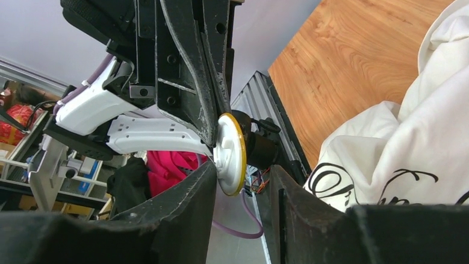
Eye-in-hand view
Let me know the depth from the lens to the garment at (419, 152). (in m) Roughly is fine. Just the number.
0.17
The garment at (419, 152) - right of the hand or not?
Yes
